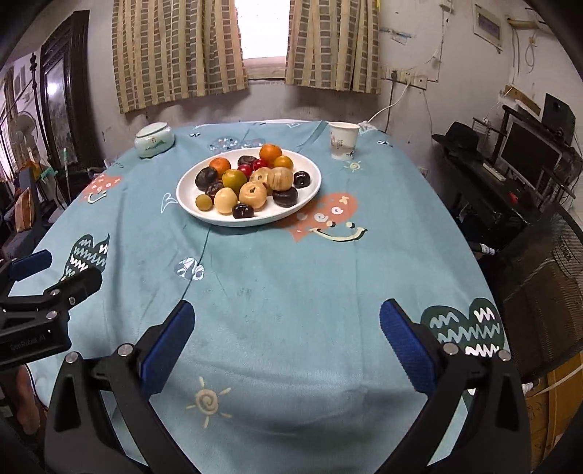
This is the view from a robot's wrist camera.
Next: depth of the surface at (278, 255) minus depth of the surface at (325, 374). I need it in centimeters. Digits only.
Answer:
10.4
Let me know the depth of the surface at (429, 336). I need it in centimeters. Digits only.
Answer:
7.0
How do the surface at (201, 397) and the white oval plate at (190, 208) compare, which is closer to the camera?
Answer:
surface at (201, 397)
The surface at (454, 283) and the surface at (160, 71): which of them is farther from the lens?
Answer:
surface at (160, 71)
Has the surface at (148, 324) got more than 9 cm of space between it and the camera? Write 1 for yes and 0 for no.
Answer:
1
